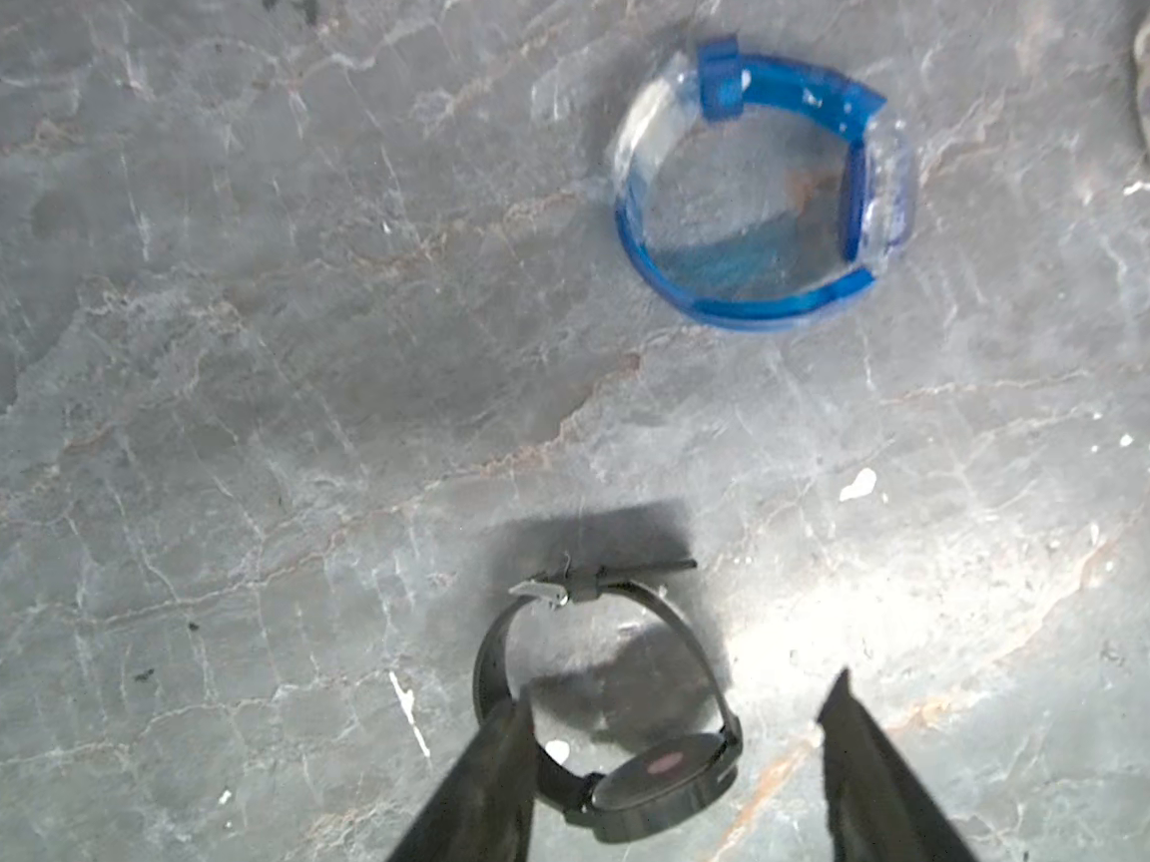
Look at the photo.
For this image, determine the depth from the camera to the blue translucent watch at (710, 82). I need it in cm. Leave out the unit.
17.1
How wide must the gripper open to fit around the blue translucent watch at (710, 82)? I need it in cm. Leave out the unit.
7.7
